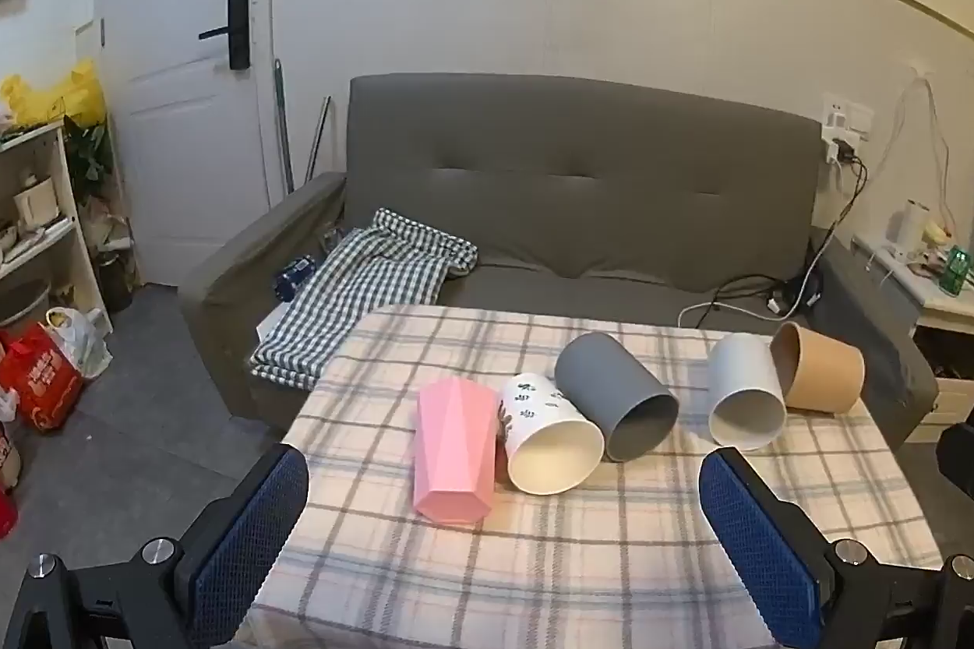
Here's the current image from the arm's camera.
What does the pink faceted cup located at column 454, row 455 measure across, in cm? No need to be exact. 6 cm
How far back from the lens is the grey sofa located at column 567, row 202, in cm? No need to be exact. Its depth is about 106 cm.
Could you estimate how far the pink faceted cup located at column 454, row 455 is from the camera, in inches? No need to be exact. Depth: 12 in.
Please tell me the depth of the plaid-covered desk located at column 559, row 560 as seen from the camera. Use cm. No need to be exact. Roughly 29 cm from the viewpoint.
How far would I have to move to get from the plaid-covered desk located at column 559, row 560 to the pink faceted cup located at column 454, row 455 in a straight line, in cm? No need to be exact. About 10 cm, straight-line.
